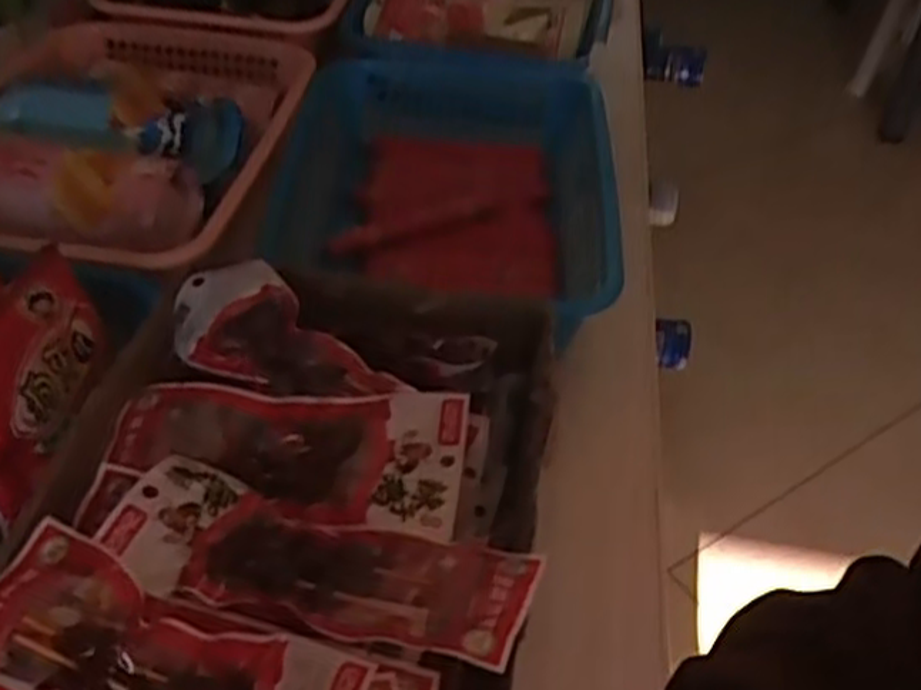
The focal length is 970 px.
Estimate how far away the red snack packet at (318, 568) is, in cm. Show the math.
Opposite edges: (113, 511), (522, 625)
True size ≈ 19.6 cm
Size in the image = sqrt((522 - 113)^2 + (625 - 511)^2) = 425 px
Depth = focal length * true size / size in the image = 970 * 19.6 / 425 = 44.7 cm
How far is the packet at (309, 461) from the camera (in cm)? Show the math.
Opposite edges: (118, 420), (463, 471)
True size ≈ 18.3 cm
Size in the image = sqrt((463 - 118)^2 + (471 - 420)^2) = 349 px
Depth = focal length * true size / size in the image = 970 * 18.3 / 349 = 50.9 cm
